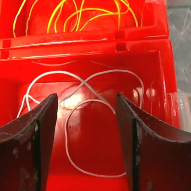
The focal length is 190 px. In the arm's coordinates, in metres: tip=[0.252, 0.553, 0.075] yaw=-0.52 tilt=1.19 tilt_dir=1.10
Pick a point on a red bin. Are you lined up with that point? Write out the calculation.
Red bin: at (80, 46)
Where the gripper would land if lowered vertically: (92, 107)
Gap right in the picture ≈ -0.003 m
Gap up in the picture ≈ 0.043 m
Picture right, in the arm's axes = (cos(yaw), sin(yaw)) = (cos(-0.52), sin(-0.52)) = (0.868, -0.497)
Picture up, in the arm's axes = (-sin(yaw), cos(yaw)) = (0.497, 0.868)
Move = gap right × picture right + gap up × picture up = -0.003 × (0.868, -0.497) + 0.043 × (0.497, 0.868) = (0.019, 0.039) m
Target = tip + move = (0.252, 0.553) + (0.019, 0.039) = (0.271, 0.592) m
Length of the move = √(0.019² + 0.039²) = 0.043 m
Lined up (within 0.02 m)? 0.043 ≥ 0.02, so no
